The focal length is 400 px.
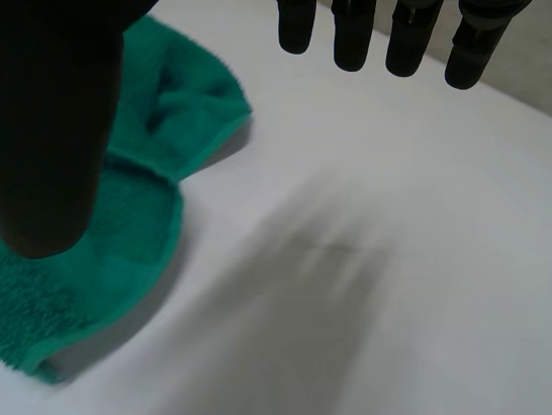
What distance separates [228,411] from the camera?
188 mm

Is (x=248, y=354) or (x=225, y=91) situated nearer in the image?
(x=248, y=354)

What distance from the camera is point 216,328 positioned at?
0.709 ft

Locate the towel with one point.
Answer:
[79,265]

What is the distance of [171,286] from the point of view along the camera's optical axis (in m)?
0.23

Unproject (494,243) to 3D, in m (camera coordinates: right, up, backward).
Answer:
(0.184, -0.030, -0.331)

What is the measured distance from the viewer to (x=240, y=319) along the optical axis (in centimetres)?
22.4

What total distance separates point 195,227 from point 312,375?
11.8 cm

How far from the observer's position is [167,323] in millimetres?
211

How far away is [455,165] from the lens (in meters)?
0.41

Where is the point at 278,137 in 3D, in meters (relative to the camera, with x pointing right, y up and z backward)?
(0.002, 0.064, -0.363)

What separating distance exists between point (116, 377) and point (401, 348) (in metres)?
0.16

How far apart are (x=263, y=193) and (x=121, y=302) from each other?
13.4 cm

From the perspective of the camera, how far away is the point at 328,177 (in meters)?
0.34

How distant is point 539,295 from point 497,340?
0.234ft

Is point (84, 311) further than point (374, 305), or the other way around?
point (374, 305)

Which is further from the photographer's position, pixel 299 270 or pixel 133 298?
pixel 299 270

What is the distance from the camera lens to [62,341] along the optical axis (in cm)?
17.9
